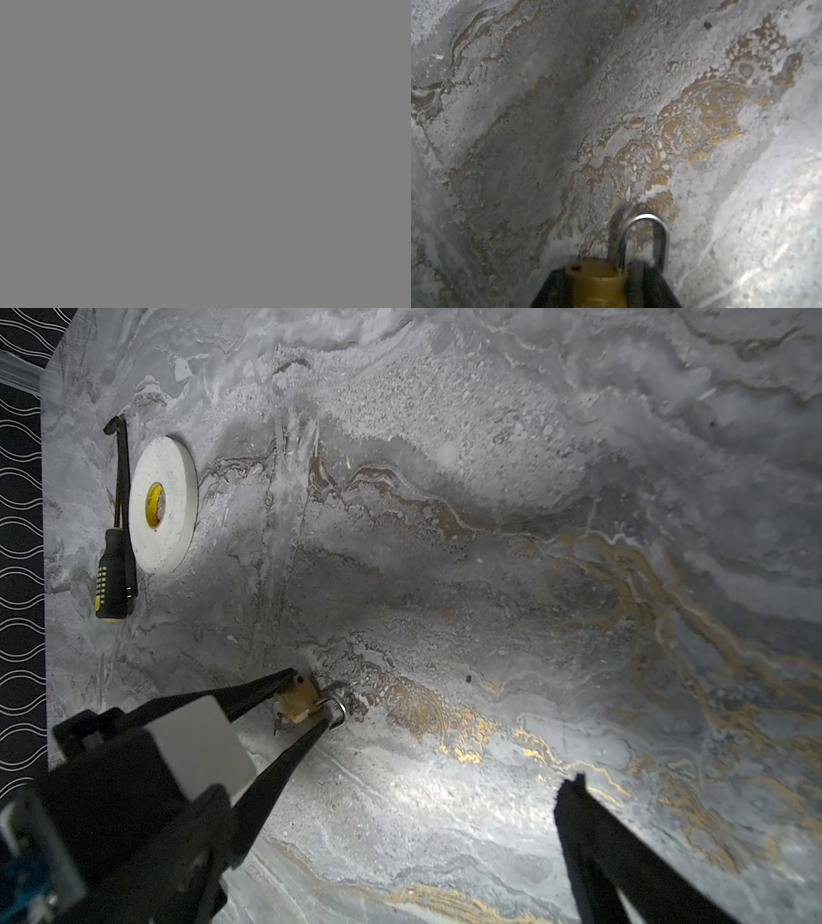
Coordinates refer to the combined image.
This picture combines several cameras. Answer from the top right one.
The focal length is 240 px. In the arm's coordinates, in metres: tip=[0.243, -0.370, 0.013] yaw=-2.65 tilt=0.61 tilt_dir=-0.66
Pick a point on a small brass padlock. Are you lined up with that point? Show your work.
Small brass padlock: pixel (598, 305)
Going straight down, the gripper lands at: (604, 288)
Error right in the picture ≈ -0.002 m
Error up in the picture ≈ -0.004 m
Picture right, in the arm's axes = (cos(yaw), sin(yaw)) = (cos(-2.65), sin(-2.65)) = (-0.882, -0.472)
Picture up, in the arm's axes = (-sin(yaw), cos(yaw)) = (0.472, -0.882)
Move = error right × picture right + error up × picture up = -0.002 × (-0.882, -0.472) + (-0.004) × (0.472, -0.882) = (0.000, 0.004) m
Goal = tip + move = (0.243, -0.370) + (0.000, 0.004) = (0.243, -0.366) m
Distance to move = √(0.000² + 0.004²) = 0.004 m
Lined up (within 0.02 m)? 0.004 < 0.02, so yes
